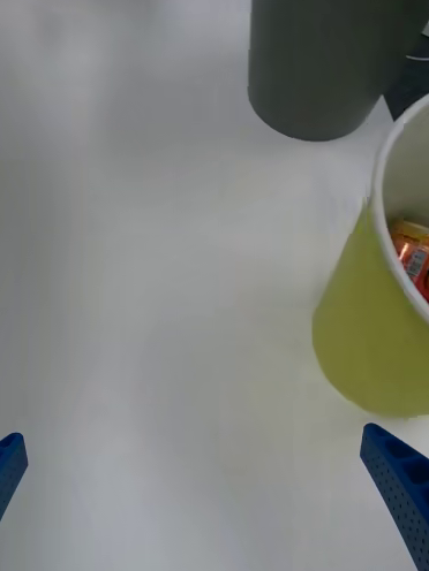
The actual distance between the surface at column 331, row 298 and the surface at column 46, row 272 is close to 289 mm.
Straight-line distance, the surface at column 246, row 528 to the surface at column 31, row 123: 508 mm.
The surface at column 226, row 117 and the surface at column 192, row 81 sit about 76 mm from each other.
Depth-wise, of the surface at column 331, row 298 and the surface at column 61, row 94, the nearer is the surface at column 331, row 298.
From where the picture was taken, the surface at column 31, row 123 is about 549 mm away.
